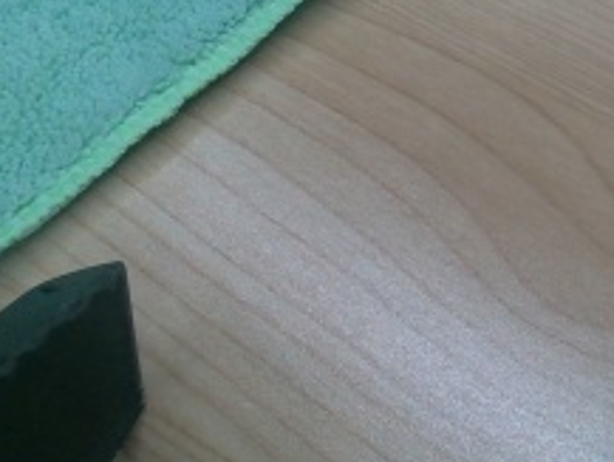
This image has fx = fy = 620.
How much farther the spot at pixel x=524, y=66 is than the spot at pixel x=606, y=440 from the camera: 35 millimeters.
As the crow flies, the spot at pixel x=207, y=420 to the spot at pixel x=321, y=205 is 41 millimeters.
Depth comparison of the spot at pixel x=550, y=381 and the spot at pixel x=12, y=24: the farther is the spot at pixel x=12, y=24.
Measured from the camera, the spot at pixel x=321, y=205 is 112 millimeters away.
